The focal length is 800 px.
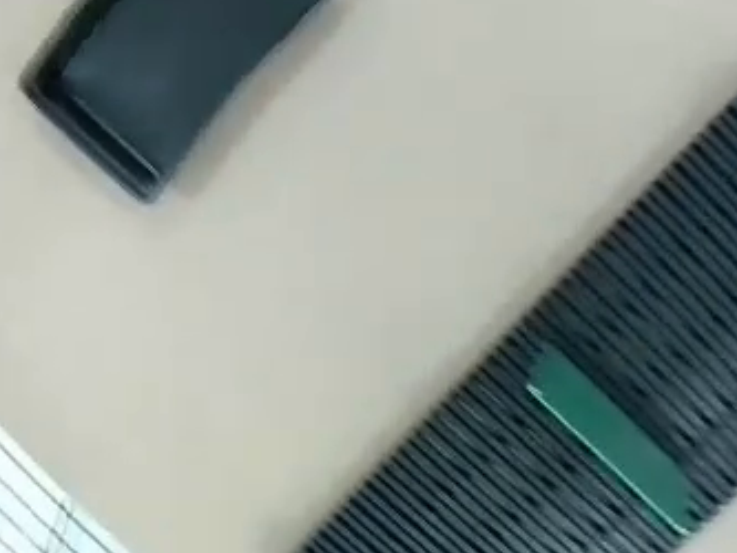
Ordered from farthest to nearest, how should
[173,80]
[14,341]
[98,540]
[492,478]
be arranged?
[98,540] → [14,341] → [173,80] → [492,478]

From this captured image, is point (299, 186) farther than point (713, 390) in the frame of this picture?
Yes

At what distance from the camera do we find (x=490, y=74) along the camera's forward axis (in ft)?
1.542

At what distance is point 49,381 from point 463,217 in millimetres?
315

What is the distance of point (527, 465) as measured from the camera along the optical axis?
462 mm

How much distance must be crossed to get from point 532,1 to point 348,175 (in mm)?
156

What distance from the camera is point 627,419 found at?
0.446m

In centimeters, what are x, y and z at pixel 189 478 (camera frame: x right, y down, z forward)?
(-12.7, 13.6, 52.9)

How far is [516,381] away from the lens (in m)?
0.460

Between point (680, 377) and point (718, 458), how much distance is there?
5.8cm

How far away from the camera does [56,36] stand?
0.485 meters

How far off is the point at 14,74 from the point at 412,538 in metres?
0.429

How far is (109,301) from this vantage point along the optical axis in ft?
1.734

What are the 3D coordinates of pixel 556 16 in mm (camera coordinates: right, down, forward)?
(110, -161, 459)

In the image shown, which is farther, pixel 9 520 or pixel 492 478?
pixel 9 520

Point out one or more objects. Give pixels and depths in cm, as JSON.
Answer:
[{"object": "empty tray", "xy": [184, 27], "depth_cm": 50.3}]

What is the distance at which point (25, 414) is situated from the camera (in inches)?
21.64

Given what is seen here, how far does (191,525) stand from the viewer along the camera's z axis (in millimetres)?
532
